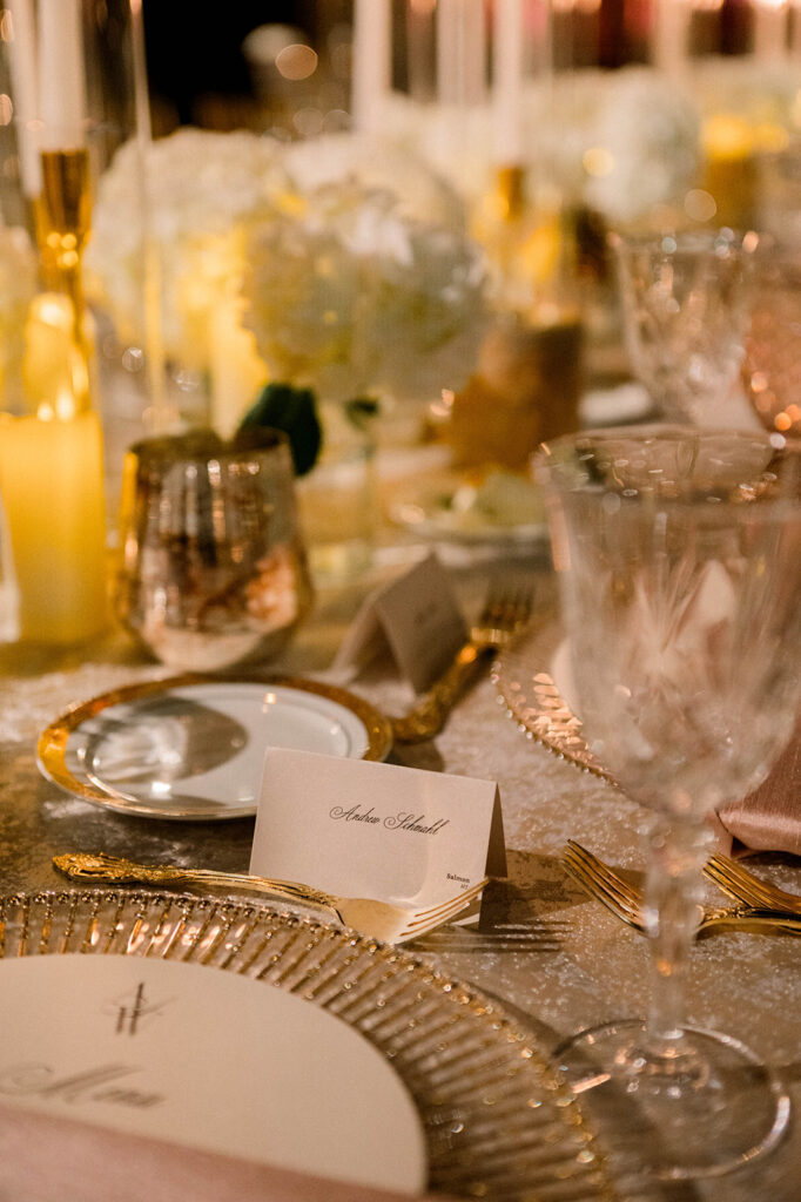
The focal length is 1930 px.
What is the distance between the gold-rimmed plate located at 200,741 and the gold candlestick holder located at 67,254, measured point to point (centimetres)? Answer in a sentence. My estimate is 29 cm.
Compare the gold-rimmed plate located at 200,741 with the spot at pixel 456,284: which one is closer to the camera? Tell me briefly. The gold-rimmed plate located at 200,741, I think.
how far is it the spot at pixel 207,479 to the gold fork located at 338,906
Report lengths in centimetres. Tell me briefly. Around 29 cm, point to point.
Tell me the distance from the viewpoint to the second crystal glass located at 686,318. Report lengths in centimetres. Tell me briefly. Around 113 cm.
Who's closer to the camera, the gold candlestick holder located at 67,254 or the glass foot? Tell me briefly. Looks like the glass foot.
Relative to the camera, is the gold fork located at 338,906 farther off than the spot at pixel 17,718? No
What's the spatial distance between the glass foot located at 674,1099 and the second crystal glass located at 686,318 (centimetres)? Tell me briefly. Roughly 60 cm.
